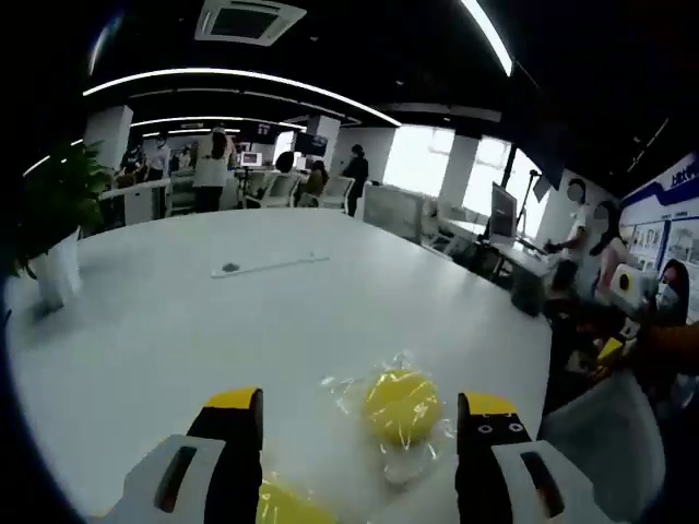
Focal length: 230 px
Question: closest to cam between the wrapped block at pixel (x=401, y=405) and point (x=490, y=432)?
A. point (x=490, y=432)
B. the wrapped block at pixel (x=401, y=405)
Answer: A. point (x=490, y=432)

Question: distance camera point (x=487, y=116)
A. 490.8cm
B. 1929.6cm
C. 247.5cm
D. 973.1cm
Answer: C. 247.5cm

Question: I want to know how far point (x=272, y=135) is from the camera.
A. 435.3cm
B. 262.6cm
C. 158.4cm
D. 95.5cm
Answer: B. 262.6cm

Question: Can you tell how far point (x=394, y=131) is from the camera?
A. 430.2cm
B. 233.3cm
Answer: A. 430.2cm

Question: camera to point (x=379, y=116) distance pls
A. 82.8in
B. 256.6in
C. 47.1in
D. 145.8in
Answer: D. 145.8in

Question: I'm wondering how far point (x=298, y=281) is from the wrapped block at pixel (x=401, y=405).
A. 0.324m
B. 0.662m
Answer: A. 0.324m

